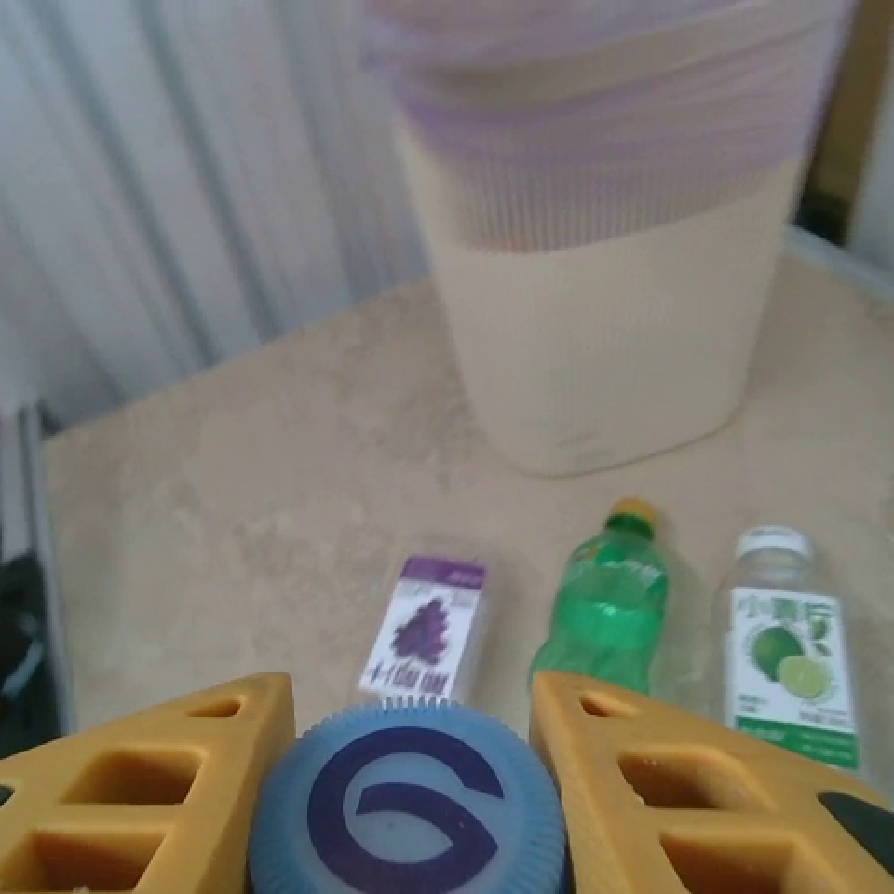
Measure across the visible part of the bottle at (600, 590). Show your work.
True size ~ 5.8 cm
Opposite edges: (561, 583), (665, 603)
Size in the image = sqrt((665 - 561)**2 + (603 - 583)**2) = 106 px
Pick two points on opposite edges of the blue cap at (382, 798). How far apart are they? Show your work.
True size ~ 2.9 cm
Opposite edges: (259, 798), (557, 798)
Size in the image = 557 - 259 = 298 px
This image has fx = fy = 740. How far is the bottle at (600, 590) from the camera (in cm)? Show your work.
Distance = focal length * true size / size in the image = 740 * 5.8 / 106 = 40.5 cm
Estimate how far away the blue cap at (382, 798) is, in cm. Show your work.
Distance = focal length * true size / size in the image = 740 * 2.9 / 298 = 7.2 cm
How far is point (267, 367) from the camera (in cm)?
71.6
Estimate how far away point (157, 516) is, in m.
0.599
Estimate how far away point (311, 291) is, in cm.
81.4
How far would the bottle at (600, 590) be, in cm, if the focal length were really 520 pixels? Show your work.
Distance = focal length * true size / size in the image = 520 * 5.8 / 106 = 28.5 cm
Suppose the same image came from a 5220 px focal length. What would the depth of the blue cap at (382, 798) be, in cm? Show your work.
Distance = focal length * true size / size in the image = 5220 * 2.9 / 298 = 50.8 cm
